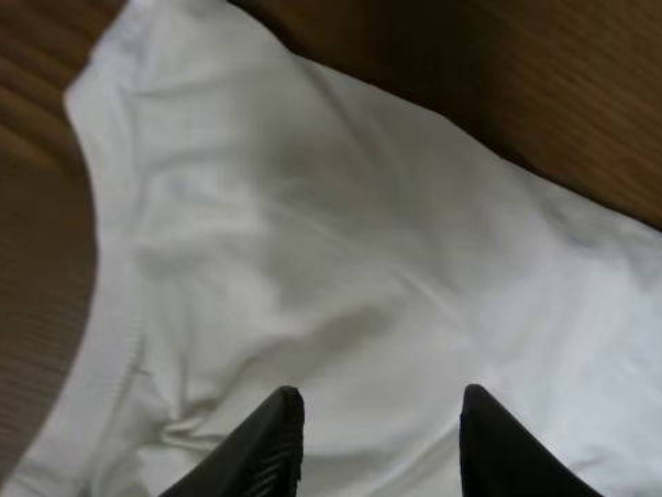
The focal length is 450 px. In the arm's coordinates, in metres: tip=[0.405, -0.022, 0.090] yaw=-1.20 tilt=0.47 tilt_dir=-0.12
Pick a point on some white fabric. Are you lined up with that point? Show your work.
White fabric: pixel (344, 260)
Where the gripper would land: (316, 317)
Error right in the image ~ 0.011 m
Error up in the image ~ 0.025 m
Image right, in the arm's axes = (cos(yaw), sin(yaw)) = (cos(-1.20), sin(-1.20)) = (0.362, -0.932)
Image up, in the arm's axes = (-sin(yaw), cos(yaw)) = (0.932, 0.362)
Move = error right * image right + error up * image up = 0.011 * (0.362, -0.932) + 0.025 * (0.932, 0.362) = (0.027, -0.001) m
Target = tip + move = (0.405, -0.022) + (0.027, -0.001) = (0.432, -0.023) m
Distance to move = sqrt(0.027**2 + (-0.001)**2) = 0.027 m
Lined up (within 0.02 m)? 0.027 >= 0.02, so no
